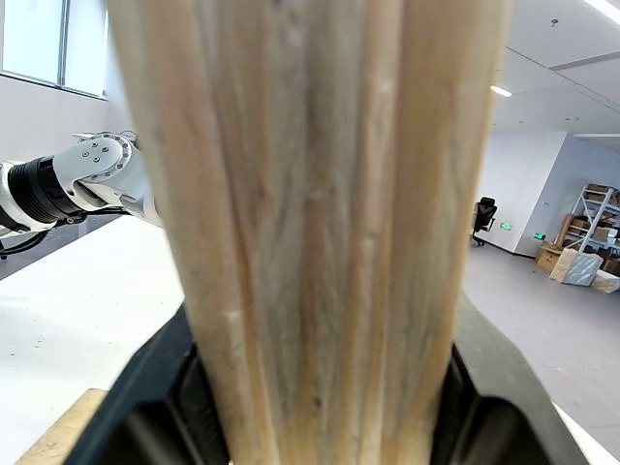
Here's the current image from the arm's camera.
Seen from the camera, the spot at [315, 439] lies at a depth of 6.5 cm.
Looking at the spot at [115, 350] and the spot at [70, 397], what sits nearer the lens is the spot at [70, 397].
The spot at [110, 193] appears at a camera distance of 27.1 cm.
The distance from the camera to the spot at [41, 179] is 27.3 cm.
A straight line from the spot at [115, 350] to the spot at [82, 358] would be 2.7 cm long.
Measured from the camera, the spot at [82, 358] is 28.0 cm away.
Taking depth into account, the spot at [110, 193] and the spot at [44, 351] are 16.3 cm apart.
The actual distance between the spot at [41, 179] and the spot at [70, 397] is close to 19.7 cm.
